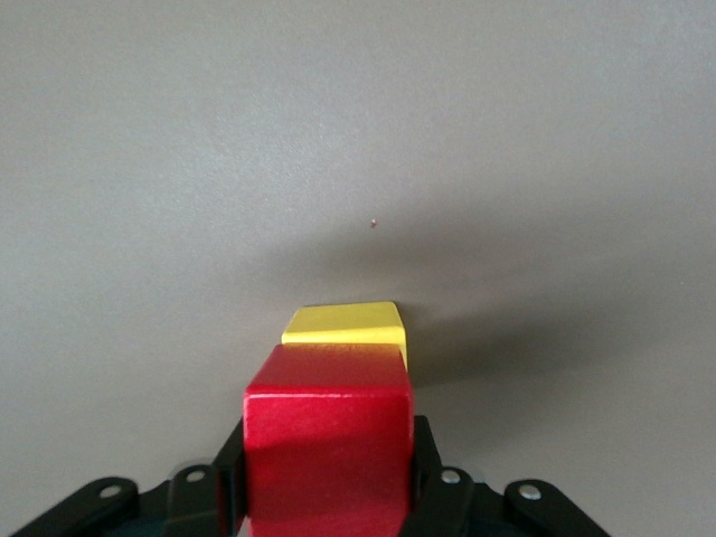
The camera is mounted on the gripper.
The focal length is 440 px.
Operator: how far away is the red block near (x=328, y=442) from the camera in this shot
Give it in m. Number only.
Robot: 0.130
Operator: For this image, determine the depth of the yellow cube near (x=345, y=327). Give it in m. Number only.
Robot: 0.181
Operator: What's the z-distance of the spot at pixel (x=425, y=339) from the camera? Give it in m. Number only.
Robot: 0.222
Operator: What's the spatial distance between the yellow cube near (x=345, y=327) and the red block near (x=328, y=442)? Give it in m. Number only.
Robot: 0.058
Operator: Please report the distance between the lens and the spot at pixel (x=594, y=454). Give it in m. Number only.
Robot: 0.233
